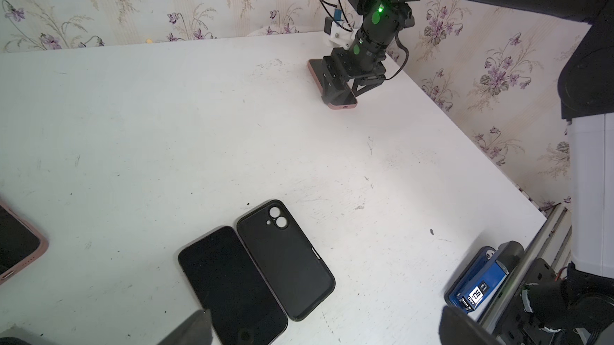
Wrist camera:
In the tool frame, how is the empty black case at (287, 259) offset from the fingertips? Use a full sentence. You'd move 0.057 m to the left, 0.144 m down and 0.187 m forward.
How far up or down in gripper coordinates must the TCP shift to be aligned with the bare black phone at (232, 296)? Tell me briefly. Move 0.152 m down.
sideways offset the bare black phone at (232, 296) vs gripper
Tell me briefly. That's 0.116 m to the left.
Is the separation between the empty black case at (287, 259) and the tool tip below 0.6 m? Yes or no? Yes
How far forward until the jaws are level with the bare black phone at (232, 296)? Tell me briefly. Approx. 0.137 m.
